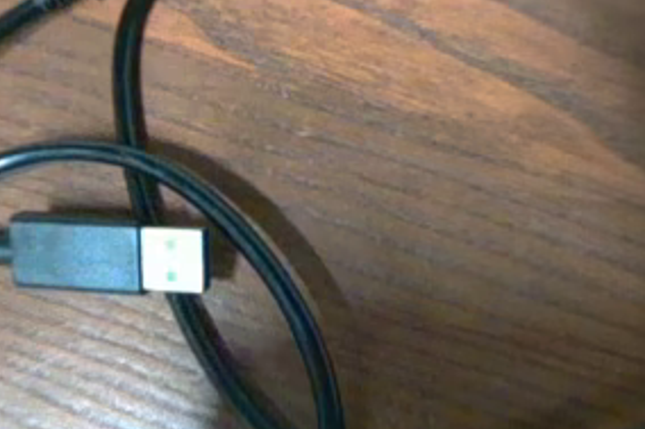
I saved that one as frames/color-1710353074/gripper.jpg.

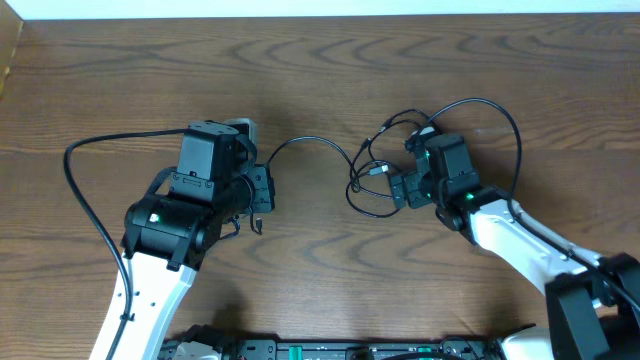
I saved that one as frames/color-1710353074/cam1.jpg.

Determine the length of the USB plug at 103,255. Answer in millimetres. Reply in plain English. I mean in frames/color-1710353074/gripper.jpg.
I make the USB plug at 103,255 about 39 mm.
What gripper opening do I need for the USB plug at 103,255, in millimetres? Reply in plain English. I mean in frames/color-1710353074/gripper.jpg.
That'd be about 13 mm.
